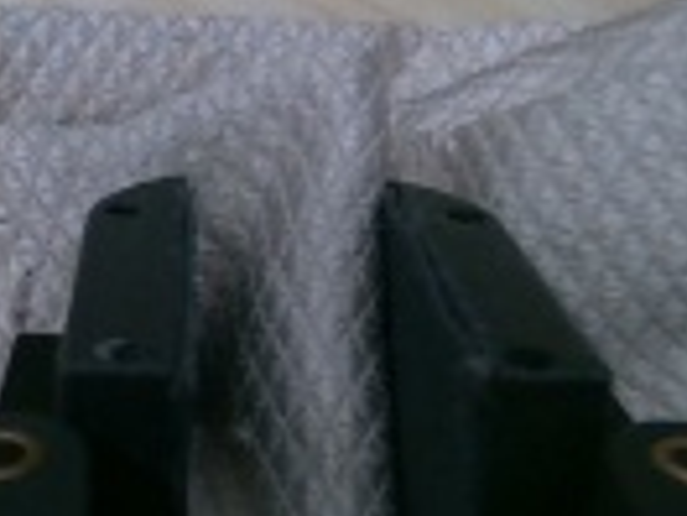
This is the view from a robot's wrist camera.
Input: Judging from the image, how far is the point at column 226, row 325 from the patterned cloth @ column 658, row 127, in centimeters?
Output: 3.9 centimeters
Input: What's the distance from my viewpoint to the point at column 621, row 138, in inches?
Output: 3.8 inches
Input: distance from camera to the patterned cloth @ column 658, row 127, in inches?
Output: 3.8 inches
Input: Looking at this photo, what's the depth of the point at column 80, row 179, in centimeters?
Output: 10.0 centimeters
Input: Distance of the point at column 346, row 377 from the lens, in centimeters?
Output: 8.9 centimeters
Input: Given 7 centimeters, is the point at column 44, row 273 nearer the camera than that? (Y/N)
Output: N
